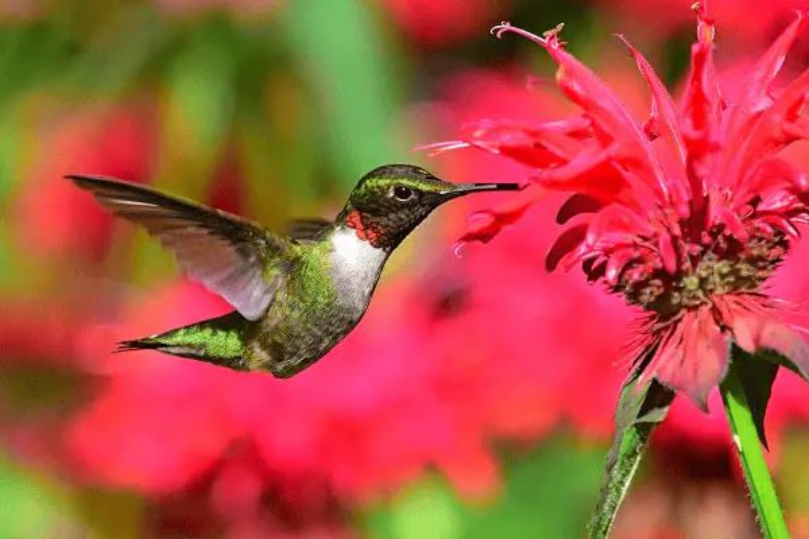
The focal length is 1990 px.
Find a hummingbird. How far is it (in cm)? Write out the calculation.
Pixel: (277, 266)
Endpoints: (119, 342), (515, 189)
Apparent size = sqrt((515 - 119)^2 + (342 - 189)^2) = 425 px
True size ≈ 8.7 cm
Distance = focal length * true size / apparent size = 1990 * 8.7 / 425 = 40.7 cm
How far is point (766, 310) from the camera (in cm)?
35.2
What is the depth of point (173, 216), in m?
0.393
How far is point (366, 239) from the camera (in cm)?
40.0
